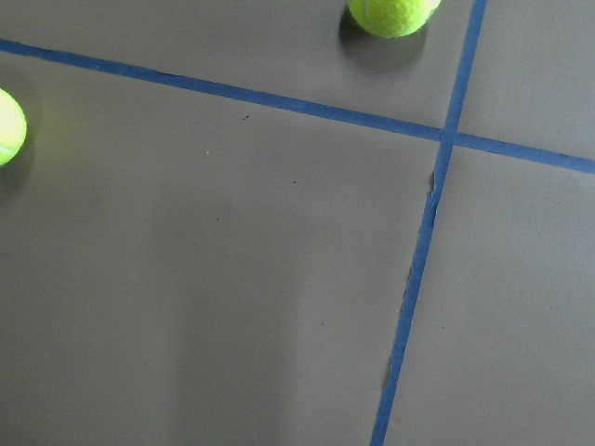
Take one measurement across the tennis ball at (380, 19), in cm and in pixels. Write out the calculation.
Physical size ≈ 5.1 cm
Endpoints: (354, 19), (428, 19)
Size in pixels = 428 - 354 = 74 px
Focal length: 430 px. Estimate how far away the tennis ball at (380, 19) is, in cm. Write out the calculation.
Distance = focal length · physical size / size in pixels = 430 · 5.1 / 74 = 29.6 cm
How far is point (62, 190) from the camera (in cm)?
35.5
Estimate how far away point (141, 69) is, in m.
0.350
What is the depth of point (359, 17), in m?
0.309
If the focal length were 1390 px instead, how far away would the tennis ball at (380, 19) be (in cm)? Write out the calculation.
Distance = focal length · physical size / size in pixels = 1390 · 5.1 / 74 = 95.8 cm
